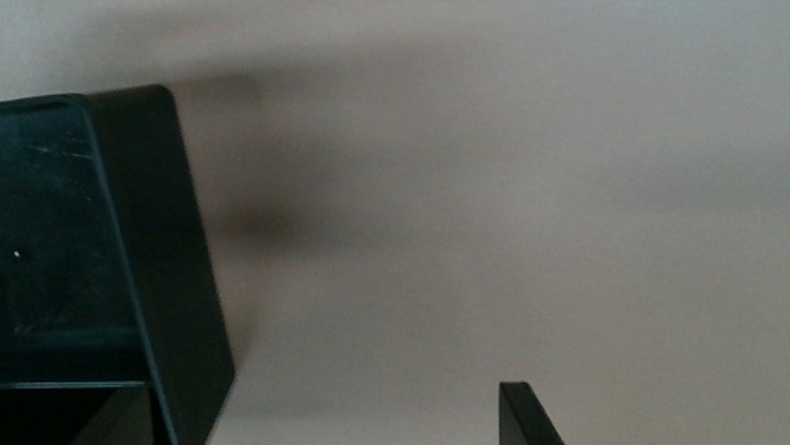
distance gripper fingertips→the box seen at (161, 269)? 19.0 cm.
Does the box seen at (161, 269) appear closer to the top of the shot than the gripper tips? Yes.
